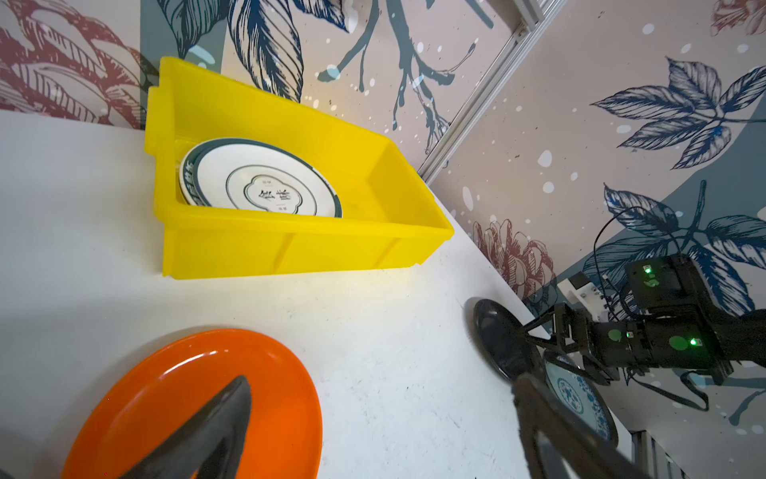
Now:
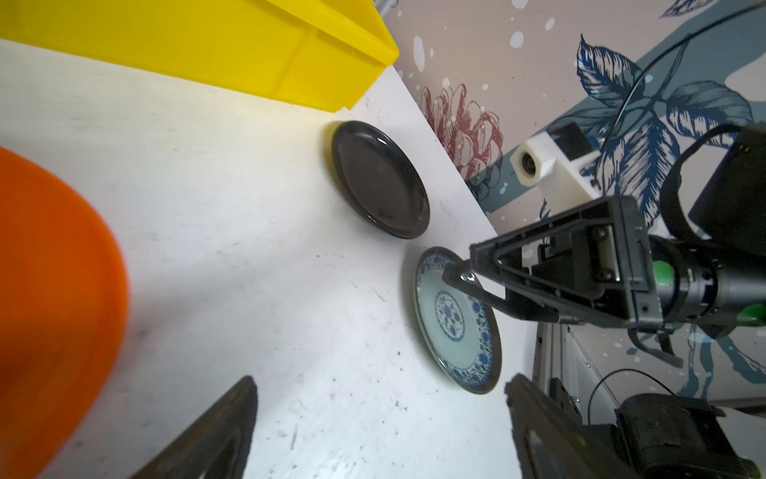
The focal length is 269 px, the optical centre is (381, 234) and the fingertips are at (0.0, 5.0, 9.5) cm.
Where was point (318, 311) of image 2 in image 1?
[411, 433]
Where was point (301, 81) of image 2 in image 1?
[391, 258]
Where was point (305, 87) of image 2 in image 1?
[393, 260]
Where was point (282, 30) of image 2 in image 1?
[383, 242]
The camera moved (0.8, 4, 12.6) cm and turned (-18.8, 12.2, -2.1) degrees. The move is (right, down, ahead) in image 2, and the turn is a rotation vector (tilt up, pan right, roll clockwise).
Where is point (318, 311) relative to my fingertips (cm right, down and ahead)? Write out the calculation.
Same point in image 1: (411, 433)
Lens distortion: small
Corrected for the turn = (411, 433) rotated by (18.8, -12.2, 2.1) degrees = (348, 320)
Disparity in x = 348 - 318 = 30 px
Pixels from centre = 348 - 381 = -33 px
Depth = (focal length * move right - pixels from centre * move ahead) / disparity = (269 * 0.8 - (-33) * 12.6) / 30 = (215.2 - (-415.8)) / 30 = 631 / 30 = 21.0 cm
Right of the camera: about -4.9 cm
Down from the camera: about 5.6 cm
Offset = (right, down, depth) - fingertips = (-4.9, 5.6, 21.0) - (0.0, 5.0, 9.5) = (-4.9, 0.6, 11.5) cm
Would the fingertips close on that exact spot? no
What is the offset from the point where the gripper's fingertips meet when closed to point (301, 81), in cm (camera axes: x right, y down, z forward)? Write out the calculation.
Same point in image 1: (391, 258)
Lens distortion: small, but non-square pixels can throw off triangulation
Depth by eye: about 26.0 cm
Right of the camera: about -7.7 cm
Down from the camera: about -13.8 cm
Offset = (right, down, depth) - fingertips = (-7.7, -13.8, 26.0) - (0.0, 5.0, 9.5) = (-7.7, -18.8, 16.5) cm
Would the fingertips close on that exact spot? no
